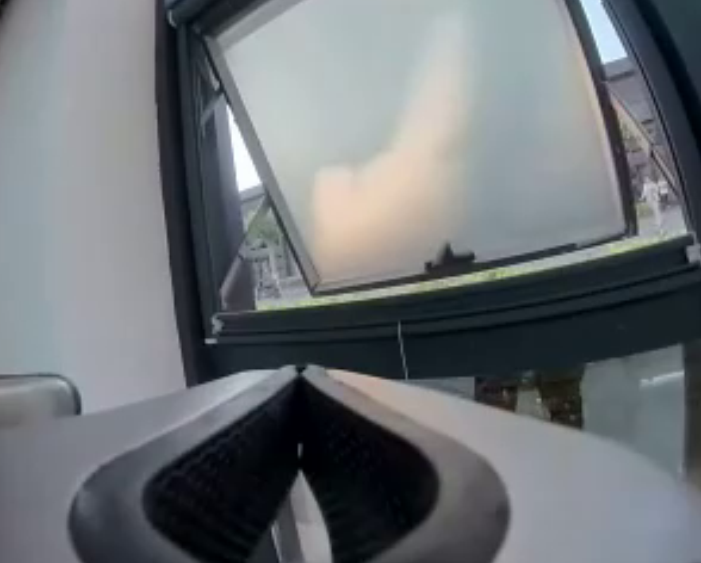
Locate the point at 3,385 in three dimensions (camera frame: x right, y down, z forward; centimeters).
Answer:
(-11.2, 4.2, 9.1)

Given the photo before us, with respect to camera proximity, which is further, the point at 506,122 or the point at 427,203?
the point at 427,203

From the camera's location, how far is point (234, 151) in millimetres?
836

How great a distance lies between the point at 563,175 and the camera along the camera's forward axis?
2.227 ft

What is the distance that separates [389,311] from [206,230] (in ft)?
1.374

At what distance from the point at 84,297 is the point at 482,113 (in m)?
0.844

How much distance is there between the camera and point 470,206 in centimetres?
78.0

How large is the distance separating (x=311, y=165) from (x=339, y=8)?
15.38 inches

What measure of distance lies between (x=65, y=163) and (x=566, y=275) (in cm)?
80.1

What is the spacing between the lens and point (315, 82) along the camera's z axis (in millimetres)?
759

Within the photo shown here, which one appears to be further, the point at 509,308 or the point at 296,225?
the point at 296,225

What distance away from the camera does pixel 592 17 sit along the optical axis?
47.3cm

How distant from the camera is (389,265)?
916 mm

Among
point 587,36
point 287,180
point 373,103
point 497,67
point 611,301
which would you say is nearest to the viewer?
point 611,301

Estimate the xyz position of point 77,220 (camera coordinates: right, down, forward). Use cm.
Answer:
(-47.6, -8.5, 52.2)

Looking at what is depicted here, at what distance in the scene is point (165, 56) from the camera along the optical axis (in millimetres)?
672

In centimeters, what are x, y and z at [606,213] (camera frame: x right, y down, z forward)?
(53.7, -11.5, 67.4)

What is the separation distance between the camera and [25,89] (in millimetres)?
591

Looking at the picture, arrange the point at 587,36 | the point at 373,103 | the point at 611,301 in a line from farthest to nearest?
the point at 373,103 → the point at 587,36 → the point at 611,301

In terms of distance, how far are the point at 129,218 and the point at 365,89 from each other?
0.582 metres

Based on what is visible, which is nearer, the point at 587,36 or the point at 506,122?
the point at 587,36

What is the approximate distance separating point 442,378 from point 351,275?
48.3cm

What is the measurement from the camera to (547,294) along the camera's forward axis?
0.445m
